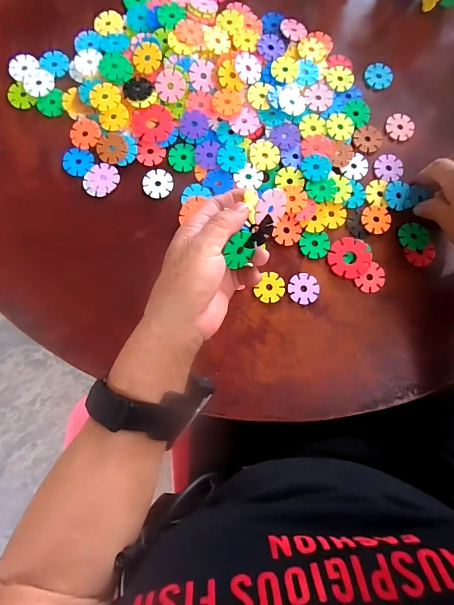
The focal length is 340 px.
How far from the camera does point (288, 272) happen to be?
35.5cm

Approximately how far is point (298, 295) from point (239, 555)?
226mm

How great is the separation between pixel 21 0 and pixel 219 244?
1.275 feet

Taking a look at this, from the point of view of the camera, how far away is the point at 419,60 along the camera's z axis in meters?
0.403

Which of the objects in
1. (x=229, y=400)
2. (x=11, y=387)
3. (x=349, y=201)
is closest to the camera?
(x=229, y=400)

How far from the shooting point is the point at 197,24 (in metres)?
0.374

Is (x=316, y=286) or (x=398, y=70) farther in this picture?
(x=398, y=70)

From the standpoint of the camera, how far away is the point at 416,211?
36.0 cm

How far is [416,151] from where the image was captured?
1.242ft

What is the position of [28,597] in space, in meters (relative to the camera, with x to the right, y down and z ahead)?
(-0.122, 0.182, 0.210)

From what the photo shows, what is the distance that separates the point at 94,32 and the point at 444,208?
16.37 inches

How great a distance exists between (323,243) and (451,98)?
9.20 inches

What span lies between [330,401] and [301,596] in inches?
7.02

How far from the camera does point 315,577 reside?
18.5 cm

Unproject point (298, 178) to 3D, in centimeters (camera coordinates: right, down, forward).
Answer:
(7.6, -13.3, 36.4)

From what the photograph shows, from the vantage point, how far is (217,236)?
0.248 metres

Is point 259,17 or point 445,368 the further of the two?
point 259,17

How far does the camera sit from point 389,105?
0.389 m

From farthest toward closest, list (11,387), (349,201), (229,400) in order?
(11,387)
(349,201)
(229,400)

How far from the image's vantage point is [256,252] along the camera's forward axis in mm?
284

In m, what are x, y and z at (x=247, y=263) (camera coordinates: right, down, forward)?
(0.018, -0.033, 0.287)

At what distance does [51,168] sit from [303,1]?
1.158ft

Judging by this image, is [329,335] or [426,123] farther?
[426,123]
